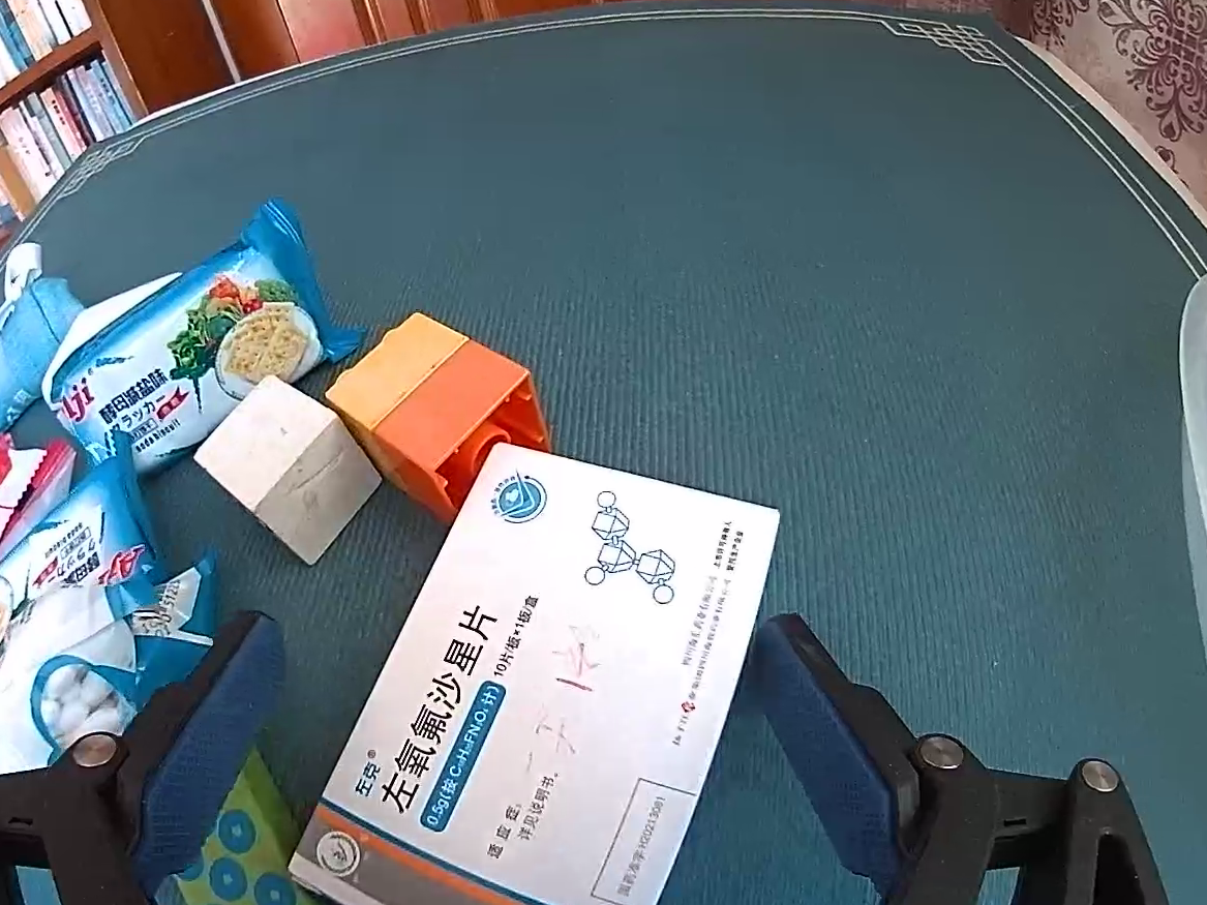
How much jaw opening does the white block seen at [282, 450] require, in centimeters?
I'd say 4.0 centimeters.
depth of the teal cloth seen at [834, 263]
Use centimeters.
Depth: 17.9 centimeters.
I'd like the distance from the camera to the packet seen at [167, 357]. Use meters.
0.159 meters, roughly.
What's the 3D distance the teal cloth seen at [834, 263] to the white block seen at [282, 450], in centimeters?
I'd say 16.9 centimeters.
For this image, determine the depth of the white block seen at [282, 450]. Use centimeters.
The camera is 13.6 centimeters from the white block seen at [282, 450].
